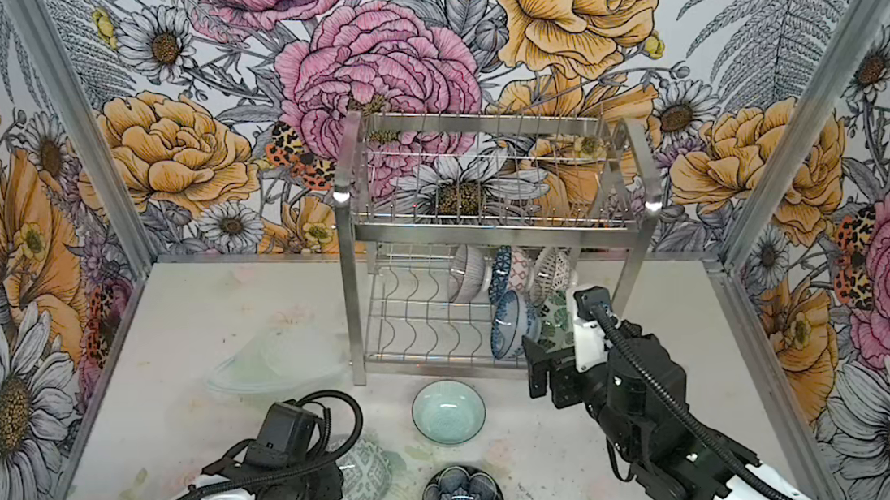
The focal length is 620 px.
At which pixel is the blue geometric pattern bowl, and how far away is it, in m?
(500, 270), 1.155 m
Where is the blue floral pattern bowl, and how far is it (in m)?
(505, 315), 1.069 m
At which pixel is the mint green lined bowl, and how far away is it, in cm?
(448, 411), 99.6 cm
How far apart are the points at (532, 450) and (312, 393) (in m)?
0.372
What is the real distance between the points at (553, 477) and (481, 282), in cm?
34.9
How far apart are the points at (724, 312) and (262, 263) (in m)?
0.898
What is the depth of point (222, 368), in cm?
106.5
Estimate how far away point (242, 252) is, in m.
1.259
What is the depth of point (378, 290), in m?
1.142
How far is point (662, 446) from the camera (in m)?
0.595
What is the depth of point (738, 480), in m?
0.541
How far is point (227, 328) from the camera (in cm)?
111.6
